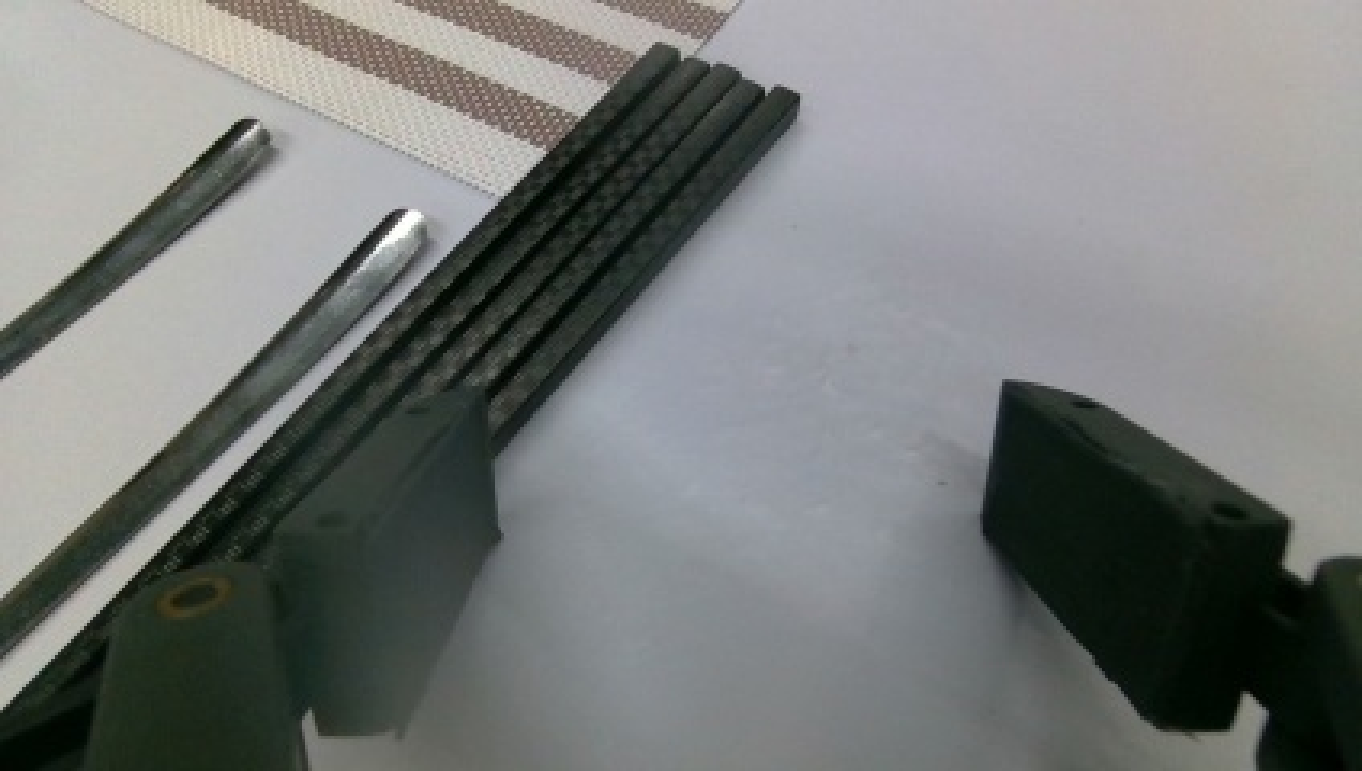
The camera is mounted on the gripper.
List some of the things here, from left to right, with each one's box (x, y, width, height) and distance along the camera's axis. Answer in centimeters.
- shiny metal utensil: [0, 119, 270, 260]; 13.3 cm
- shiny metal utensil: [0, 209, 424, 446]; 12.3 cm
- striped woven placemat: [87, 0, 652, 196]; 14.8 cm

